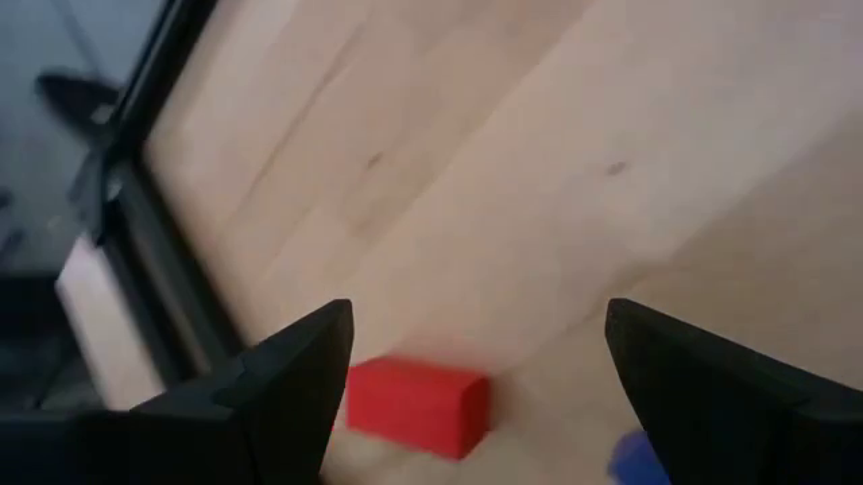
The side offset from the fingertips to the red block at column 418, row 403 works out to 1.7 centimeters left.
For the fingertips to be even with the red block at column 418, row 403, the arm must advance 5.3 centimeters.
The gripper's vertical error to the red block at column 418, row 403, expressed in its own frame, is 6.9 centimeters down.
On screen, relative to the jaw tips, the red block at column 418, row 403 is lower.
